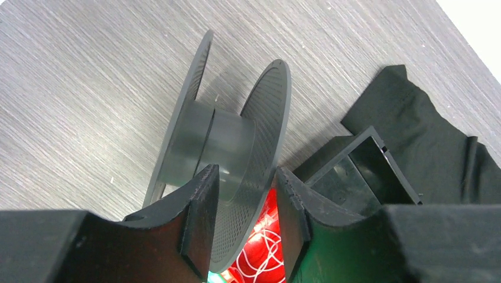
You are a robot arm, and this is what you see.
Question: If the image were rotated a full 360 degrees, which side would the black cloth at (446, 163) be on, right or left?
Answer: Right.

Question: If the black cloth at (446, 163) were pushed to the left in the image, would it end up nearer the photo's centre?
Answer: Yes.

Question: If the photo were flipped upside down, which of the gray perforated disc at (247, 197) or the grey spool at (216, 137) would end up nearer the top edge?
Answer: The gray perforated disc.

Question: Reading the photo as a north-up map, which of the grey spool at (216, 137) or the gray perforated disc at (247, 197) would you reach first when walking in from its southern edge?
Answer: The gray perforated disc.

